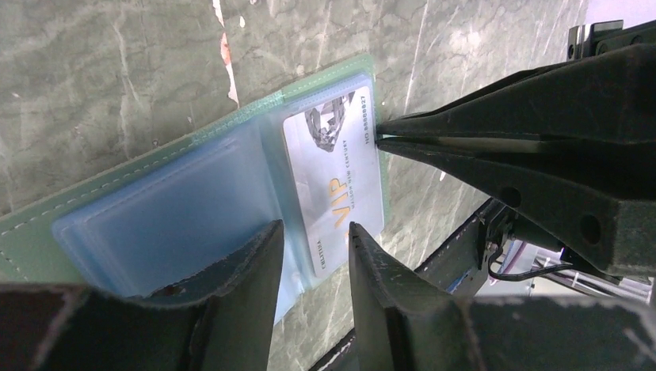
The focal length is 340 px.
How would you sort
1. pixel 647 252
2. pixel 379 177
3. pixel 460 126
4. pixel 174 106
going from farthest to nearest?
pixel 379 177
pixel 460 126
pixel 174 106
pixel 647 252

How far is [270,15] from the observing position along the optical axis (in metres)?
0.129

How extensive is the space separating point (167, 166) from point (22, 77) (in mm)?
42

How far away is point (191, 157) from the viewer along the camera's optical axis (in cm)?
11.7

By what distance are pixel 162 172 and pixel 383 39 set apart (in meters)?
0.129

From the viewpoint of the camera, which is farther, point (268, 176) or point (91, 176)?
point (268, 176)

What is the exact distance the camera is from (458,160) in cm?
13.9

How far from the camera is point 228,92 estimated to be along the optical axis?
12.4 centimetres

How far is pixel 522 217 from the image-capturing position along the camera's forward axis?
1.381 ft

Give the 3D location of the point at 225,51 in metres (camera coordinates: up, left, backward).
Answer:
(0.047, 0.036, -0.119)

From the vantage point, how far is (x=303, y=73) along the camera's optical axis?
147 millimetres

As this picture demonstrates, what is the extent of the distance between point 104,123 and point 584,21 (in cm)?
63.8

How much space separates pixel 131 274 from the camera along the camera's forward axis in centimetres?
11.2

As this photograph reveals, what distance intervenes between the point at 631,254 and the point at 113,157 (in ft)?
0.470

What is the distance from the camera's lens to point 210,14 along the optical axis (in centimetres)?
11.3

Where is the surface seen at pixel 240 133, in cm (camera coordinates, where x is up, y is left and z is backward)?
(1.9, 3.2, -12.6)

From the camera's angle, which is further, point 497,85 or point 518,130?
point 497,85

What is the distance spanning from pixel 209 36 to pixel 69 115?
1.91 inches

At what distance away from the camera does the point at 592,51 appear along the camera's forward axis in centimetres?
13.9

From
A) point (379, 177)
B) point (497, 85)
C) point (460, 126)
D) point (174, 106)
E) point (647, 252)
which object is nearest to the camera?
point (647, 252)

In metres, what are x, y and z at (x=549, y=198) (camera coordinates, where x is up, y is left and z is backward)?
(-0.004, -0.069, -0.106)

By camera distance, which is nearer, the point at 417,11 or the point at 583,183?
the point at 583,183

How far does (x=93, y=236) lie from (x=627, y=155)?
158 millimetres
